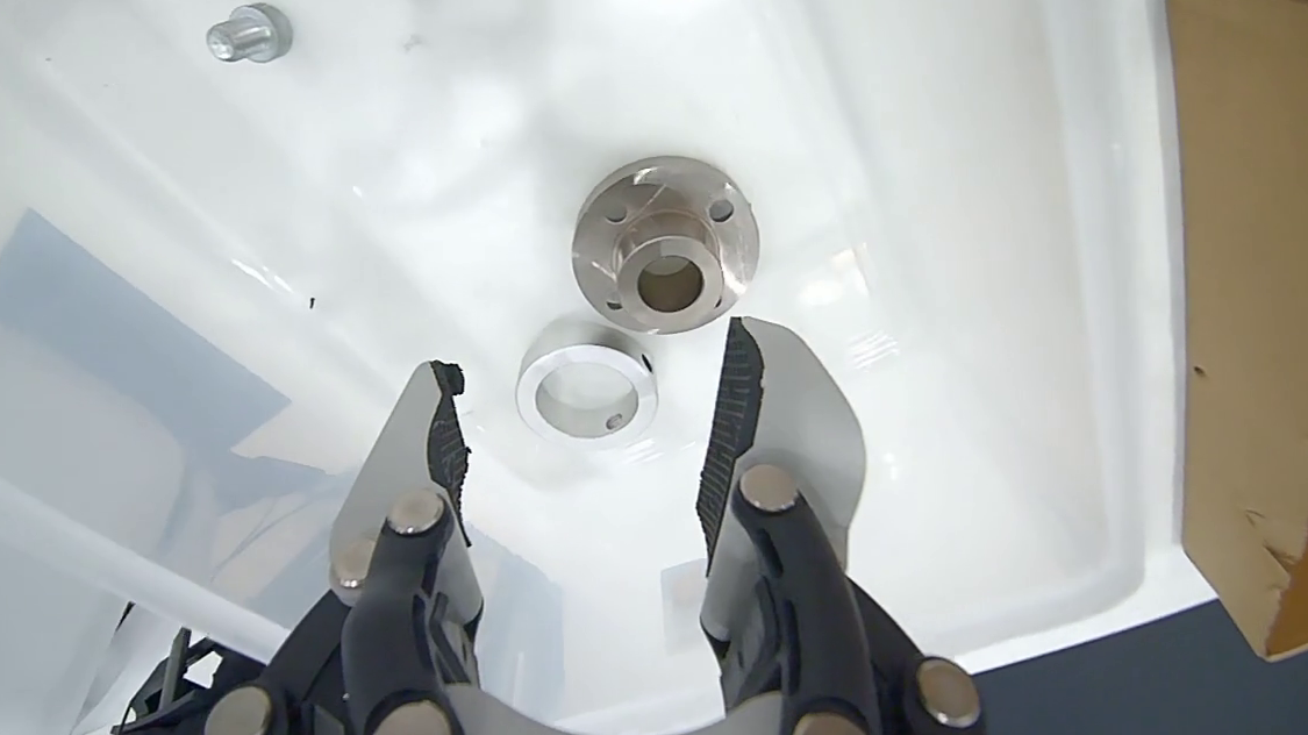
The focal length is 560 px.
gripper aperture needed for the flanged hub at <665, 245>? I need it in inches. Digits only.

2.2

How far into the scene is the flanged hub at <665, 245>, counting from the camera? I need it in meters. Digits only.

0.150

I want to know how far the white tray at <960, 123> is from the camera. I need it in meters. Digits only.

0.149

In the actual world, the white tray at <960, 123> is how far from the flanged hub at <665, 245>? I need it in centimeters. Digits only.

9.0

